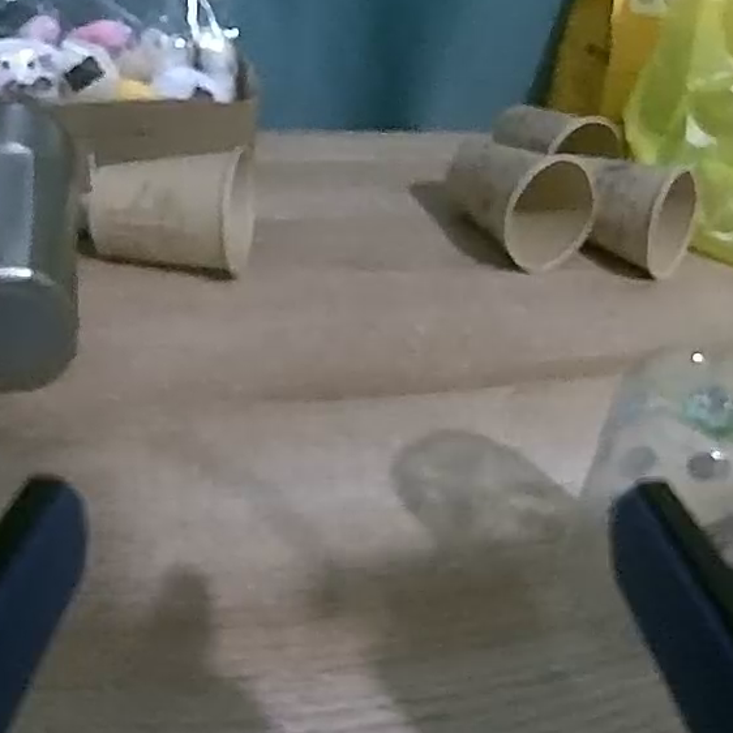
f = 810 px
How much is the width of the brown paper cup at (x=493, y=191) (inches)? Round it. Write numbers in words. four inches
